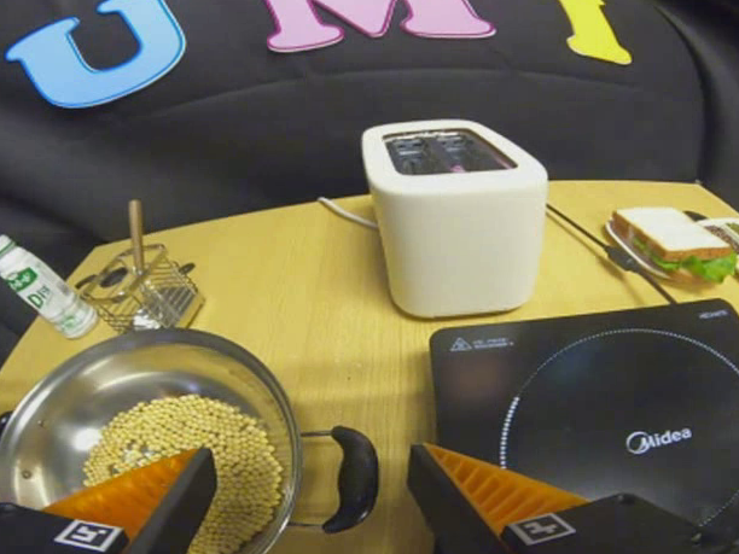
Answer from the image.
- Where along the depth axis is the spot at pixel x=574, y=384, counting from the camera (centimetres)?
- 20.3cm.
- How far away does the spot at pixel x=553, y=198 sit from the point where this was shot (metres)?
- 0.478m.
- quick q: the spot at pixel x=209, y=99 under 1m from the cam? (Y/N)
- Y.
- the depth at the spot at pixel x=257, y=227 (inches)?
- 21.2in.
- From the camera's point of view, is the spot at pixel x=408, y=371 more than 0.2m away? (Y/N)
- Y.
